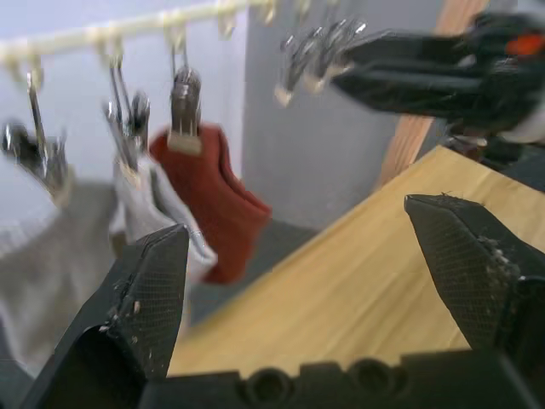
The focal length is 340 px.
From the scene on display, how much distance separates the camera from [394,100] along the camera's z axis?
16.4cm

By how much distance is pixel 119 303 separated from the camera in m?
0.065

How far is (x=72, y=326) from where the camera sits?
6.2 centimetres

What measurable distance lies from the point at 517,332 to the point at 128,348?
2.98 inches

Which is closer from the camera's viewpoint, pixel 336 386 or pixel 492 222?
pixel 336 386

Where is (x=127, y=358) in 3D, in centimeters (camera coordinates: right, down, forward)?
(-2.9, 3.1, 6.5)

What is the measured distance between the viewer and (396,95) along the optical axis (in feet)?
0.530

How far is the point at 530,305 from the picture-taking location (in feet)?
0.201

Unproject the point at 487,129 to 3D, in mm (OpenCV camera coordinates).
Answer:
(107, -37, 168)

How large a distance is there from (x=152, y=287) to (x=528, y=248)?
3.19 inches

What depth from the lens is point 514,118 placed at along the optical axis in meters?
0.161

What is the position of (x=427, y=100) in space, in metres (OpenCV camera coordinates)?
(0.074, -0.050, 0.162)

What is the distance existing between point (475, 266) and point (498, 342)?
1.5 centimetres

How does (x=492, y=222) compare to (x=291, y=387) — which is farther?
(x=492, y=222)

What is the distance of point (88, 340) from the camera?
6.0cm

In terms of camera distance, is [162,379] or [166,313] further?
[166,313]

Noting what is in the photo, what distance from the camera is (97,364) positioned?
0.203 feet

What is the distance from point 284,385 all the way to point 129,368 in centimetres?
3.4

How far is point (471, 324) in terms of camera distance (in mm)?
76

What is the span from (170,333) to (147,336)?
14mm
